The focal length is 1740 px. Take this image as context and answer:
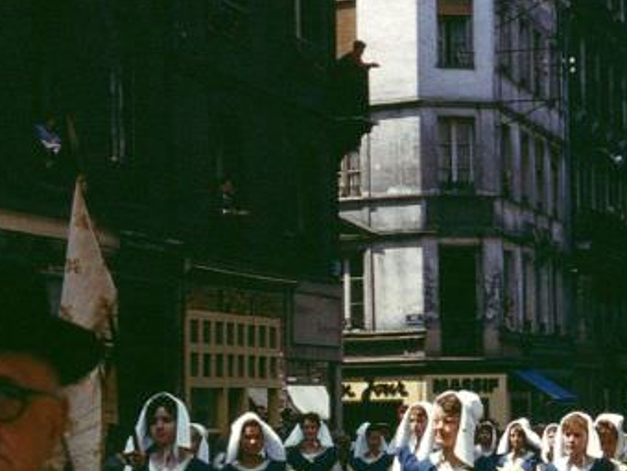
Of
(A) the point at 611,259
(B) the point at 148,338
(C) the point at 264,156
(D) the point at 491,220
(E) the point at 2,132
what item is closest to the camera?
(E) the point at 2,132

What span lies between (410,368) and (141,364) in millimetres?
19132

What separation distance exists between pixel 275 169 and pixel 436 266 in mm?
14152

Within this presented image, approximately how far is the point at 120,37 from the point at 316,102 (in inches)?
314

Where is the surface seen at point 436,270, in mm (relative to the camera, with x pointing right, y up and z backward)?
(3115, -893, -44316)

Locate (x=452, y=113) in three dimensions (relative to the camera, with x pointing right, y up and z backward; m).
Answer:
(3.58, 3.13, -45.08)

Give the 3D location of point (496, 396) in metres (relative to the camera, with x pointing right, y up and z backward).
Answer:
(4.65, -4.07, -44.11)

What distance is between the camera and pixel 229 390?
2826 centimetres

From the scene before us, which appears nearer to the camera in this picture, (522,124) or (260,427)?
(260,427)

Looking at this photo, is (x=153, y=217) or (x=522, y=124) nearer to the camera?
(x=153, y=217)

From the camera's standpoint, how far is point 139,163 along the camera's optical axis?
25423 millimetres

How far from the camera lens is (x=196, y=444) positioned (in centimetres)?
1442

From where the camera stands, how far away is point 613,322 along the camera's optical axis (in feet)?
189

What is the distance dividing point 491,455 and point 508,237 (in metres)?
25.7

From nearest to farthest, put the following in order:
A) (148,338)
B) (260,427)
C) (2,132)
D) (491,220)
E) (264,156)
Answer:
(260,427)
(2,132)
(148,338)
(264,156)
(491,220)

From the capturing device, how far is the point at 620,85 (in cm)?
6168

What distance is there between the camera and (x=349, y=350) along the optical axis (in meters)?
44.4

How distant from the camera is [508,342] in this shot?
45170 mm

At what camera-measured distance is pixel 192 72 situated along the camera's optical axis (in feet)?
89.6

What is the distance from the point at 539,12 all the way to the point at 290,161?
20648mm

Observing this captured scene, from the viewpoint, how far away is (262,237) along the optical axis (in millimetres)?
29915

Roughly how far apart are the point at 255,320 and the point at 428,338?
49.4 ft

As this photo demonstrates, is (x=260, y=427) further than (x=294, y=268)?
No
